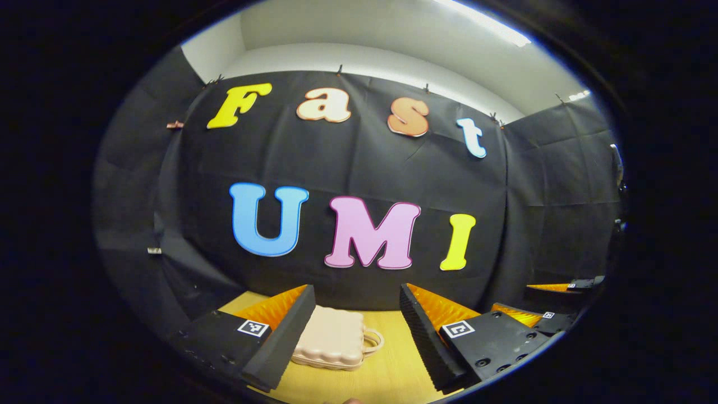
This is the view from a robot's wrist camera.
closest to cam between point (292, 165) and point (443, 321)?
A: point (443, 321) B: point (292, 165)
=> A
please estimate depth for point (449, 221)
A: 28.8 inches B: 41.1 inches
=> A
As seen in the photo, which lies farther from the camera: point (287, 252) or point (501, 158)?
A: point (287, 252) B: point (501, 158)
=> B
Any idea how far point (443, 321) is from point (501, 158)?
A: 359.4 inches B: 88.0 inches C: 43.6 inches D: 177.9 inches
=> C
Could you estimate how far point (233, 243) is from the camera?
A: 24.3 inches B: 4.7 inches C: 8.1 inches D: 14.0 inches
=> A
